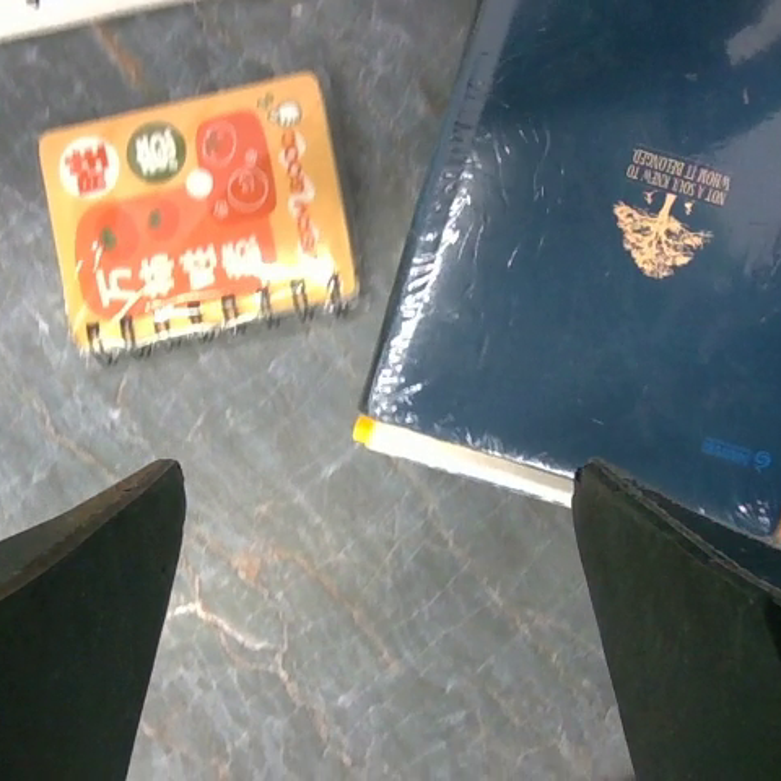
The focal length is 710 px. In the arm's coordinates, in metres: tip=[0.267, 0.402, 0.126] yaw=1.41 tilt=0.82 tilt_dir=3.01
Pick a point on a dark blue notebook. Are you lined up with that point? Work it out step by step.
Dark blue notebook: pixel (654, 220)
Going straight down, the gripper lands at: (389, 424)
Gap right in the image ≈ 0.087 m
Gap up in the image ≈ 0.068 m
Image right, in the arm's axes = (cos(yaw), sin(yaw)) = (cos(1.41), sin(1.41)) = (0.160, 0.987)
Image up, in the arm's axes = (-sin(yaw), cos(yaw)) = (-0.987, 0.160)
Move = gap right × image right + gap up × image up = 0.087 × (0.160, 0.987) + 0.068 × (-0.987, 0.160) = (-0.053, 0.097) m
Target = tip + move = (0.267, 0.402) + (-0.053, 0.097) = (0.214, 0.499) m
Length of the move = √((-0.053)² + 0.097²) = 0.111 m
Lined up (within 0.02 m)? 0.111 ≥ 0.02, so no
